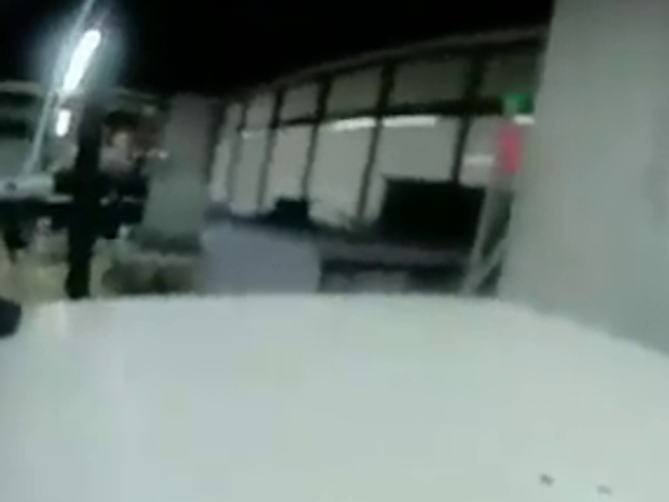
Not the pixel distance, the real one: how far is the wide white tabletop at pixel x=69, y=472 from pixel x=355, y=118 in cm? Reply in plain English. Approximately 482 cm.
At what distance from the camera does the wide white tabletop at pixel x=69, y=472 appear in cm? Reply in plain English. Looks like 20 cm.
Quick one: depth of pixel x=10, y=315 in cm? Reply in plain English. Roughly 38 cm from the viewpoint.
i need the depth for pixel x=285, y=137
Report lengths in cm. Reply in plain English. Somewhere near 541 cm.
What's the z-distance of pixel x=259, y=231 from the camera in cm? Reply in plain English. I'd estimate 248 cm.
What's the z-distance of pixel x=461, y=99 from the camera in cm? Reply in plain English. I'd estimate 394 cm.
